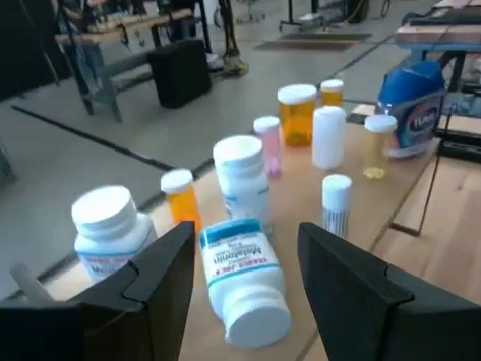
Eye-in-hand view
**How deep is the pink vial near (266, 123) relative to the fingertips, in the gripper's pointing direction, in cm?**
Approx. 23.8 centimetres

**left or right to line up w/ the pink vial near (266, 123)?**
Right

